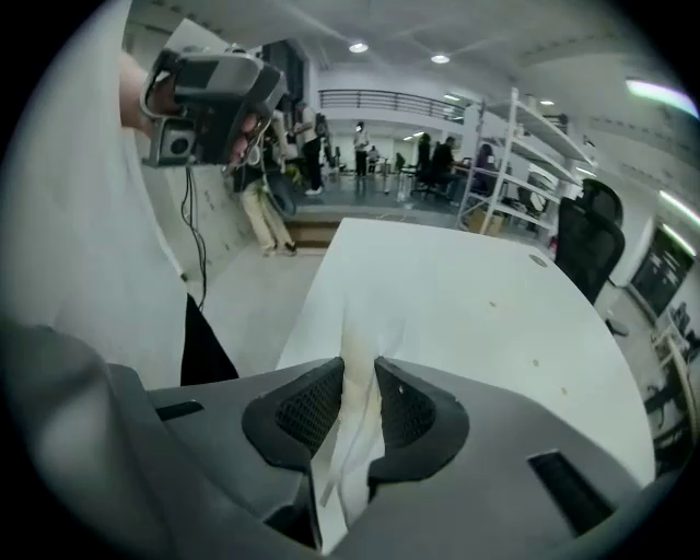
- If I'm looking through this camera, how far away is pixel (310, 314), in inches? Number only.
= 6.6
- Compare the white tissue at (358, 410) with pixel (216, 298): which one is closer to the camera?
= white tissue at (358, 410)
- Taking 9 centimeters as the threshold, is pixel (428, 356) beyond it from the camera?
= yes
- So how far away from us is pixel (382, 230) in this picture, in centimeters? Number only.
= 33.9
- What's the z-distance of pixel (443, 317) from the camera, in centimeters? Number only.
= 16.9
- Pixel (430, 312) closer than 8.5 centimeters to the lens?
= no
